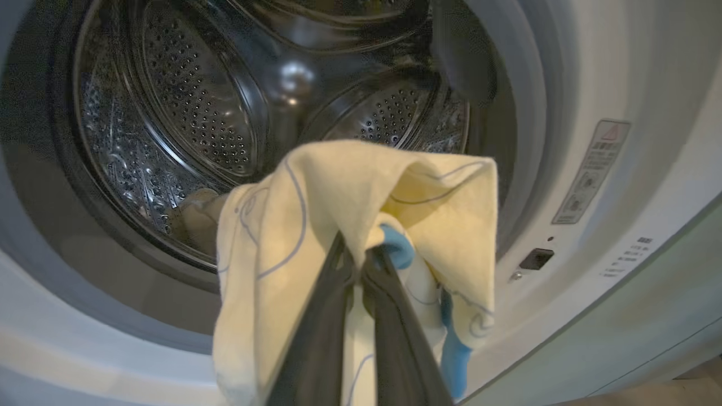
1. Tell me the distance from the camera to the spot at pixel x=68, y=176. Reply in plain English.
16.9 cm.
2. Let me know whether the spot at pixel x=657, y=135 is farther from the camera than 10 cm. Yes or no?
Yes.
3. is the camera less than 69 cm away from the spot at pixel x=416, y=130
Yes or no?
Yes.
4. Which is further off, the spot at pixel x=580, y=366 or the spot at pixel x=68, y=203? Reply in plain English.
The spot at pixel x=580, y=366 sits farther back.
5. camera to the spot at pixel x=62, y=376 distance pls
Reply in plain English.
The camera is 20.8 cm from the spot at pixel x=62, y=376.
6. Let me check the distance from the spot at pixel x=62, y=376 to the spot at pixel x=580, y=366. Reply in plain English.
My estimate is 62.2 cm.
